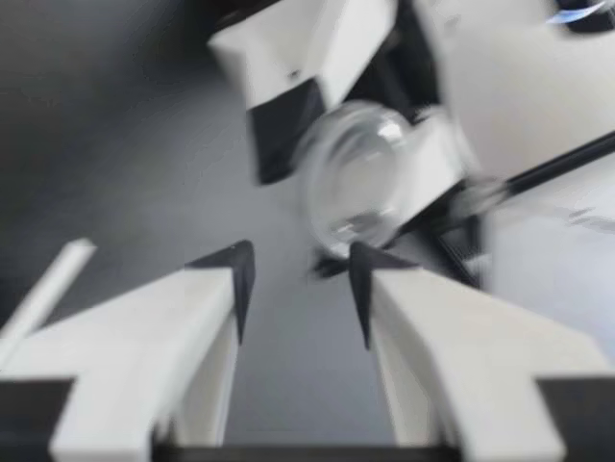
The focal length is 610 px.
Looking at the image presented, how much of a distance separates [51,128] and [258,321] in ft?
0.554

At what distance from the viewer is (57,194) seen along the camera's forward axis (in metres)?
0.308

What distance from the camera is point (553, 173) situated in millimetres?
702

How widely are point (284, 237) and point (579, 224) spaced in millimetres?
416

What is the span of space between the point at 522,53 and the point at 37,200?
0.576 meters

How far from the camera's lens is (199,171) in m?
0.402

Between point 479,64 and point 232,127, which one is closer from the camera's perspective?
point 232,127

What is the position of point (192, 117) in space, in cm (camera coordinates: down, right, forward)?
(-8.3, -7.6, 41.7)

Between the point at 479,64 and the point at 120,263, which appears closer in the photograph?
the point at 120,263

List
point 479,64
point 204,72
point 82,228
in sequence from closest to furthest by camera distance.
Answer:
1. point 82,228
2. point 204,72
3. point 479,64

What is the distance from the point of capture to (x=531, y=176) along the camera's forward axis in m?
0.710

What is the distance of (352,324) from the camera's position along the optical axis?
48.2 cm

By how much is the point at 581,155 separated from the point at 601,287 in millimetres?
157

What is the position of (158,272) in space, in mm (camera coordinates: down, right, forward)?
(18, -81, 340)

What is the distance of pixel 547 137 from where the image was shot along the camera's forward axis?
705 millimetres

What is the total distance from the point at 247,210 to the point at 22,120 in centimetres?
16.2

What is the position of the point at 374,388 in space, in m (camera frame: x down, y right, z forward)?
(0.115, 0.054, 0.474)

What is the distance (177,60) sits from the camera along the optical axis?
426 millimetres

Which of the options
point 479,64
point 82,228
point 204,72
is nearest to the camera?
point 82,228

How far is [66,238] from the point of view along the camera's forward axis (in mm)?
303

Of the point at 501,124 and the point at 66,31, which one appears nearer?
the point at 66,31

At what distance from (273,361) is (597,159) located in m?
0.484

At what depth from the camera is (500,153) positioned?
2.396ft
